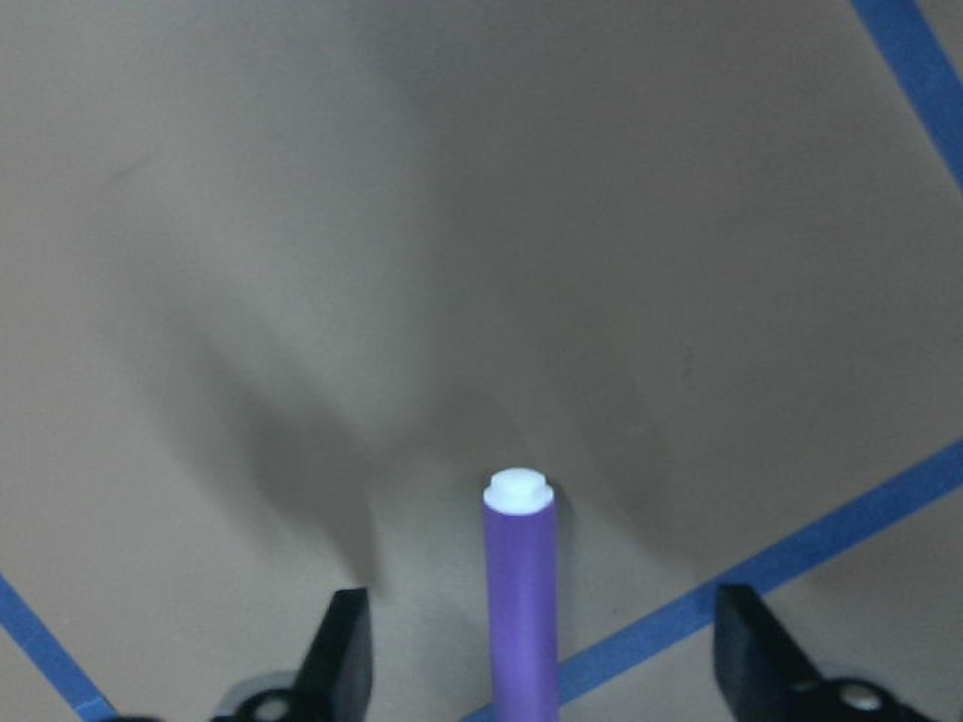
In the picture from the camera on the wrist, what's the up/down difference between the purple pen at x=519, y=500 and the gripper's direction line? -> Up 29 millimeters
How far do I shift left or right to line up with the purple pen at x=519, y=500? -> Left 5 millimeters
